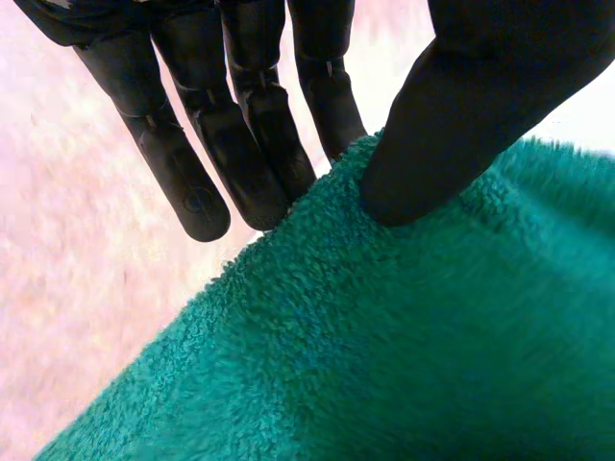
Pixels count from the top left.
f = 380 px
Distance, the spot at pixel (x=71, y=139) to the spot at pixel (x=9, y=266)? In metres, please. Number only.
0.18
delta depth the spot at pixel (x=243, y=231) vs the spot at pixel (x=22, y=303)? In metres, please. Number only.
0.14
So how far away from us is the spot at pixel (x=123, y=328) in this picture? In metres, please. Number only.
0.52
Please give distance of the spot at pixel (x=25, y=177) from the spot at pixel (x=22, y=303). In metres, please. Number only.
0.16
